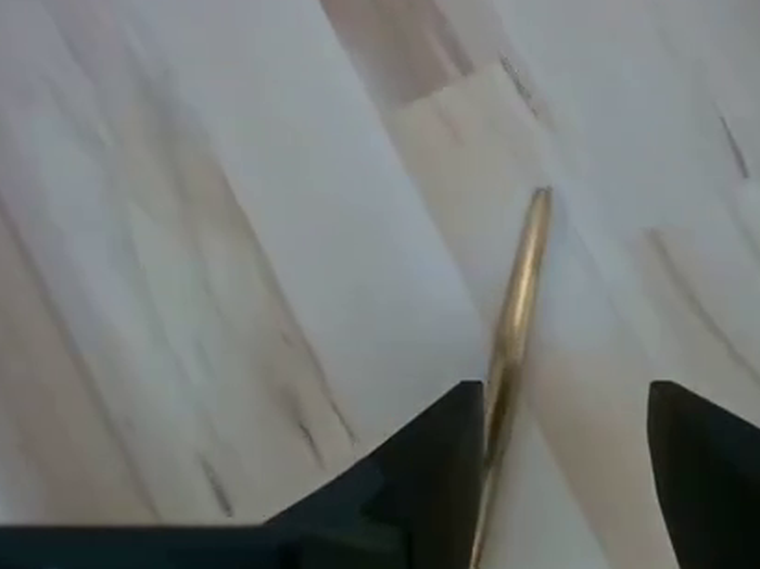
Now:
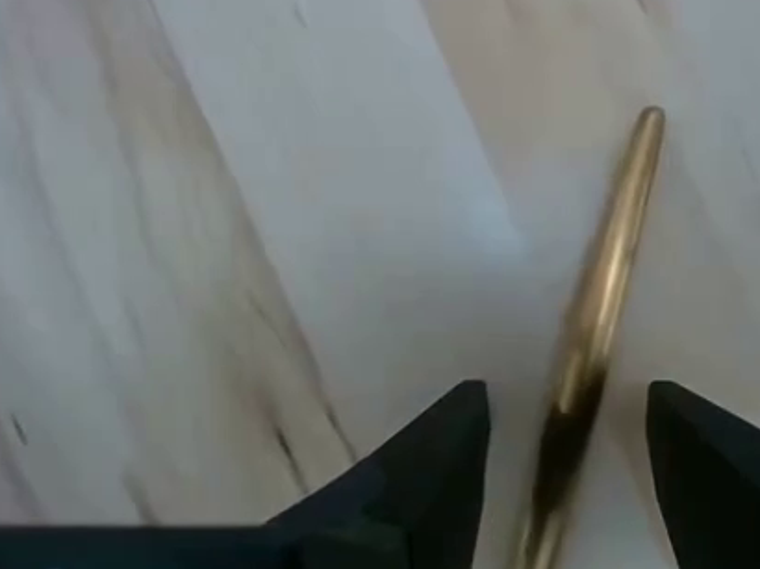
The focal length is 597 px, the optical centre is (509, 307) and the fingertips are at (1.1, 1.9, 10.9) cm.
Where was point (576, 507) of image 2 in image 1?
[505, 472]
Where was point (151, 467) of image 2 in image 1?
[217, 453]
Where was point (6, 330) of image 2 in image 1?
[118, 359]
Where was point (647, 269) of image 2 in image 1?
[547, 298]
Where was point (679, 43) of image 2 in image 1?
[562, 140]
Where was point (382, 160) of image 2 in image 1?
[363, 232]
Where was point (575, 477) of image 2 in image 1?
[506, 450]
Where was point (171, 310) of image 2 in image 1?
[225, 341]
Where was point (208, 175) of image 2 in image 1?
[246, 248]
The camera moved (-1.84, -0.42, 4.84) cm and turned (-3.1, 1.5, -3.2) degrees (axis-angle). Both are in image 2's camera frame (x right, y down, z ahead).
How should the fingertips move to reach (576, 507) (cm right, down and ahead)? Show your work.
In image 1: (505, 472)
Lens distortion: small
With the camera's turn undone = (505, 472) rotated by (3.1, -1.5, 3.2) degrees = (481, 437)
Disparity in x = 481 - 576 = -95 px
Pixels from centre = 481 - 509 = -28 px
Depth = (focal length · move right - pixels from centre · move ahead) / disparity = (597 · (-1.84) - (-28) · 4.84) / (-95) = (-1098.48 - (-135.52)) / (-95) = -962.96 / (-95) = 10.1 cm
Right of the camera = (x - centre x) · depth / focal length = (576 - 509) · 10.1 / 597 = 1.1 cm
Down from the camera = (y - centre y) · depth / focal length = (507 - 307) · 10.1 / 597 = 3.4 cm
Offset = (right, down, depth) - fingertips = (1.1, 3.4, 10.1) - (1.1, 1.9, 10.9) = (0.0, 1.5, -0.8) cm
Between the fingers? maybe
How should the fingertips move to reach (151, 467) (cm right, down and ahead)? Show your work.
In image 1: (217, 453)
Lens distortion: small
With the camera's turn undone = (217, 453) rotated by (3.1, -1.5, 3.2) degrees = (194, 404)
Disparity in y = 404 - 467 = -63 px
Pixels from centre = 404 - 307 = 97 px
Depth = (focal length · move down - pixels from centre · move ahead) / disparity = (597 · (-0.42) - 97 · 4.84) / (-63) = (-250.74 - 469.48) / (-63) = -720.22 / (-63) = 11.4 cm
Right of the camera = (x - centre x) · depth / focal length = (151 - 509) · 11.4 / 597 = -6.8 cm
Down from the camera = (y - centre y) · depth / focal length = (467 - 307) · 11.4 / 597 = 3.1 cm
Offset = (right, down, depth) - fingertips = (-6.8, 3.1, 11.4) - (1.1, 1.9, 10.9) = (-7.9, 1.2, 0.5) cm
Between the fingers? no
